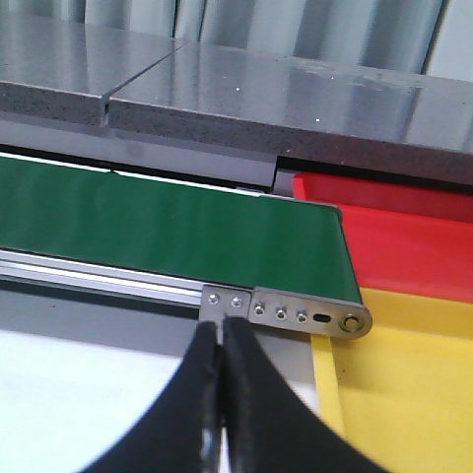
How far sideways must you move the gripper to be aligned with the yellow tray near (442, 385)? Answer in a sentence.
Measured left/right from the fingertips, the yellow tray near (442, 385) sits 16.0 cm to the right.

by how far is the yellow tray near (442, 385) above or below the gripper axis in the wrist cam image
Answer in a sentence.
From the hand camera's perspective, the yellow tray near (442, 385) is offset from the gripper centerline by 16.5 cm down.

Tell me whether the jaws would still fall short of the yellow tray near (442, 385) once pushed 39 cm along their axis.
no

